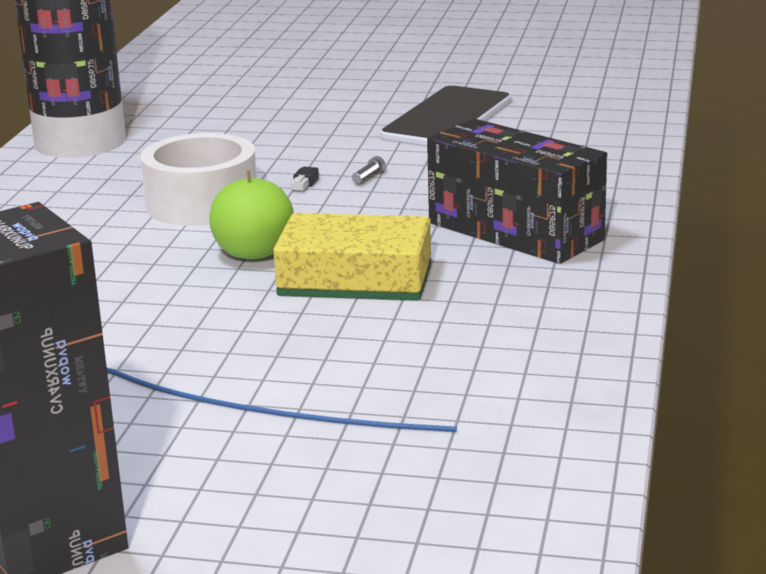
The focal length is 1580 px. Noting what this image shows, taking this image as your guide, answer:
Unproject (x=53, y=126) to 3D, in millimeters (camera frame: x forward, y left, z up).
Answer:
(1490, 310, 151)

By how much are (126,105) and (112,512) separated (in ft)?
2.691

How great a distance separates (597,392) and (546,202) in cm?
22.3

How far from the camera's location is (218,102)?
1.636 meters

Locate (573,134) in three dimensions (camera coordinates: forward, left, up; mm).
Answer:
(1514, -182, 146)

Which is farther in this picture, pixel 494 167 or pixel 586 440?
pixel 494 167

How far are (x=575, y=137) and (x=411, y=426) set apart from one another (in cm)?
56.7

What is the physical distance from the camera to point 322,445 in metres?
1.004

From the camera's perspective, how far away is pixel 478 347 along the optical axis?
1.119m

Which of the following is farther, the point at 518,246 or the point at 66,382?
the point at 518,246

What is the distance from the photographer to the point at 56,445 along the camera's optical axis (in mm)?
855

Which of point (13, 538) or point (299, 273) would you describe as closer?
point (13, 538)

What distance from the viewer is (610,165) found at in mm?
1435

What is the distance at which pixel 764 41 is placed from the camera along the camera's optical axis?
433.9cm

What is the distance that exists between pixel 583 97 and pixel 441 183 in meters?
0.366

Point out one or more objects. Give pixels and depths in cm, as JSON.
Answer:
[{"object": "phone", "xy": [444, 113], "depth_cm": 155.7}]

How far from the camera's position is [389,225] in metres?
1.222

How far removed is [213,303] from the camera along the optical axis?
3.931ft
